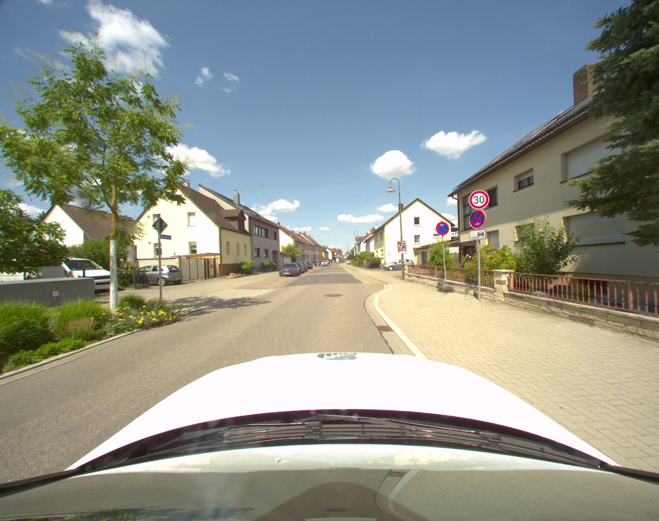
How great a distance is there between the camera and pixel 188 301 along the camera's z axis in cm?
1050

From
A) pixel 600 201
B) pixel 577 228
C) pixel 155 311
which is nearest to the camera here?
pixel 600 201

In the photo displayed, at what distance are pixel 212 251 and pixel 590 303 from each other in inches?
1033

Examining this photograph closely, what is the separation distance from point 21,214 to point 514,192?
2234 centimetres

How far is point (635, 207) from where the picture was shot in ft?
17.6

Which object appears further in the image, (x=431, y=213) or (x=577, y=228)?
(x=431, y=213)

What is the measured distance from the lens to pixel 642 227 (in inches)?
194

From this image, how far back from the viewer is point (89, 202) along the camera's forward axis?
6990mm

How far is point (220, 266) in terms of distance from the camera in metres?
25.2

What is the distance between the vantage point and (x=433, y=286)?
41.2ft

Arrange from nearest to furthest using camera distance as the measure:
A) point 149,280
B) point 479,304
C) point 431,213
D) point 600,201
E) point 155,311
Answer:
point 600,201 < point 155,311 < point 479,304 < point 149,280 < point 431,213

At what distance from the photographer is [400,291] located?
11669 millimetres

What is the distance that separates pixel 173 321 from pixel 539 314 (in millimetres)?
9541

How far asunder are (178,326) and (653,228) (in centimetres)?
1070

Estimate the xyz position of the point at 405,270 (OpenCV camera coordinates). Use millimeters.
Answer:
(5043, 769, 17295)

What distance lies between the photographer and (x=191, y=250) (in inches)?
1013

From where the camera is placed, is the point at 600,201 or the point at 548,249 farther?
the point at 548,249

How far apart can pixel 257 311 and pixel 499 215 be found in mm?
15026

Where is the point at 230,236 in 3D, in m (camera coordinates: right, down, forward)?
(-11.67, -2.48, 27.77)

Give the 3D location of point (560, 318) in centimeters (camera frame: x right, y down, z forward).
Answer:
(507, 132, 553)

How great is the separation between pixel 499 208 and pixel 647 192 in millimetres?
10569

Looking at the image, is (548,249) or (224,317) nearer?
(224,317)

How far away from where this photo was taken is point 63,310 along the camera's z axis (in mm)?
5337
